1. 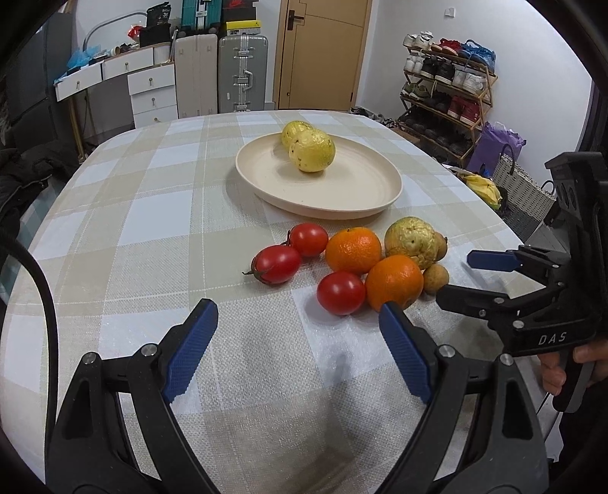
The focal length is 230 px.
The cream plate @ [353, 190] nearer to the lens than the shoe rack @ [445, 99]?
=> yes
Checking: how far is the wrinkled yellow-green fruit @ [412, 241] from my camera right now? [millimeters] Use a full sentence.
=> The camera depth at the wrinkled yellow-green fruit @ [412, 241] is 188 millimetres.
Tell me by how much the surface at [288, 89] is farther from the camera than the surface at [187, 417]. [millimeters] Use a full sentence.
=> Subtracting the depth of the surface at [187, 417] from that of the surface at [288, 89] gives 2182 millimetres.
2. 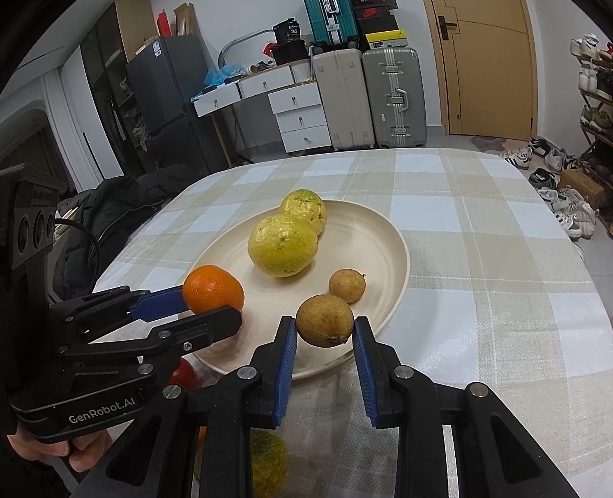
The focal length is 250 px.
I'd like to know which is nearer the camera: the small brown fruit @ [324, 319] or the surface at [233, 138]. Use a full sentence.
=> Of the surface at [233, 138] and the small brown fruit @ [324, 319], the one nearer the lens is the small brown fruit @ [324, 319].
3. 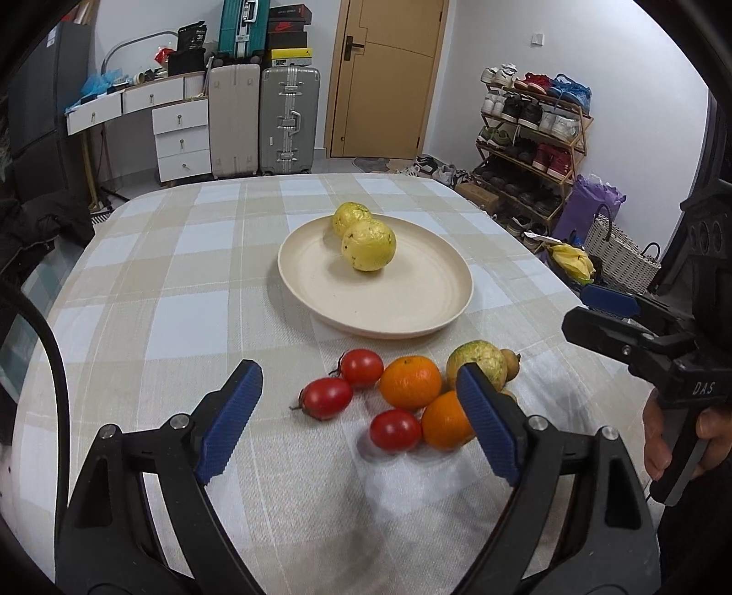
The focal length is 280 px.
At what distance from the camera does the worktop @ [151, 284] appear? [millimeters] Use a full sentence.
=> In this image, the depth of the worktop @ [151, 284] is roughly 291 millimetres.
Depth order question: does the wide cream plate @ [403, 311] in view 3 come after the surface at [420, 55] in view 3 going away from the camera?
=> no
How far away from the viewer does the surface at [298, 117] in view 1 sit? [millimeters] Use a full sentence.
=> The depth of the surface at [298, 117] in view 1 is 571 millimetres.
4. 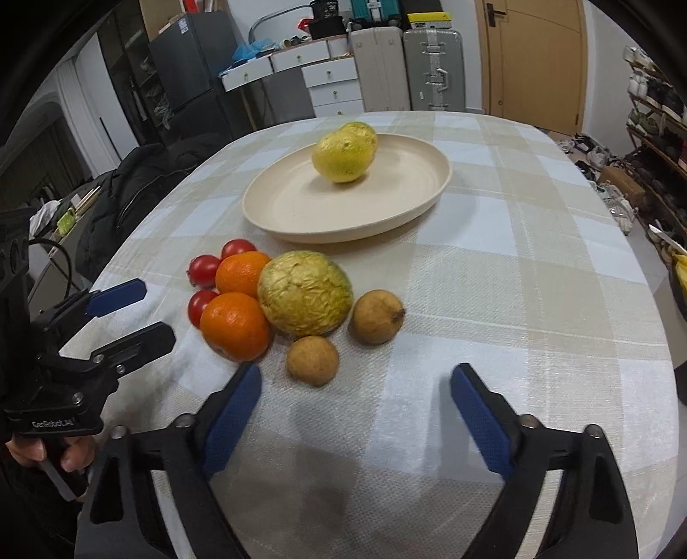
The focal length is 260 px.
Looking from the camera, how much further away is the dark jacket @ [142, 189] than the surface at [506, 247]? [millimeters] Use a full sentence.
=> How much farther the dark jacket @ [142, 189] is than the surface at [506, 247] from the camera: 377 millimetres.
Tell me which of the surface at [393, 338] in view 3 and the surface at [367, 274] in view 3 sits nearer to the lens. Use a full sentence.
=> Between the surface at [393, 338] in view 3 and the surface at [367, 274] in view 3, the one more in the foreground is the surface at [393, 338] in view 3.
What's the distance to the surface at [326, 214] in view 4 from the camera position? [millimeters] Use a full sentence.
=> The estimated depth of the surface at [326, 214] in view 4 from the camera is 221 millimetres.
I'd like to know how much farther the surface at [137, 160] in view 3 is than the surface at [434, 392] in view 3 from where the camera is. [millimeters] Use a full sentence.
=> The depth of the surface at [137, 160] in view 3 exceeds that of the surface at [434, 392] in view 3 by 1421 millimetres.
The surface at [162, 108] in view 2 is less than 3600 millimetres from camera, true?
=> yes
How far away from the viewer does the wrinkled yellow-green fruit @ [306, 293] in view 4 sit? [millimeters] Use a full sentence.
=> Looking through the camera, the wrinkled yellow-green fruit @ [306, 293] in view 4 is about 119 millimetres away.
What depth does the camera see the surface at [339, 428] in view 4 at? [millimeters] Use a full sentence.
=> The camera is separated from the surface at [339, 428] in view 4 by 117 millimetres.
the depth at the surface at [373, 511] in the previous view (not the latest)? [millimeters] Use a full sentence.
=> The camera depth at the surface at [373, 511] in the previous view (not the latest) is 152 millimetres.
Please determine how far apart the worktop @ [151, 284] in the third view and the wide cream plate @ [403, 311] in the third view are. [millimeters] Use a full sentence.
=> The straight-line distance between the worktop @ [151, 284] in the third view and the wide cream plate @ [403, 311] in the third view is 318 millimetres.
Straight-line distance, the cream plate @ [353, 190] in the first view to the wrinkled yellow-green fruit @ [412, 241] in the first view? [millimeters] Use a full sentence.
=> The distance from the cream plate @ [353, 190] in the first view to the wrinkled yellow-green fruit @ [412, 241] in the first view is 150 millimetres.
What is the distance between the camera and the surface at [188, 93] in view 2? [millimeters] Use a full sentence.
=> In camera coordinates, the surface at [188, 93] in view 2 has a depth of 1647 millimetres.
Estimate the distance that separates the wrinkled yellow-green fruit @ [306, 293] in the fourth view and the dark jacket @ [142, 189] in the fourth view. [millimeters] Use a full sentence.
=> The distance of the wrinkled yellow-green fruit @ [306, 293] in the fourth view from the dark jacket @ [142, 189] in the fourth view is about 814 millimetres.
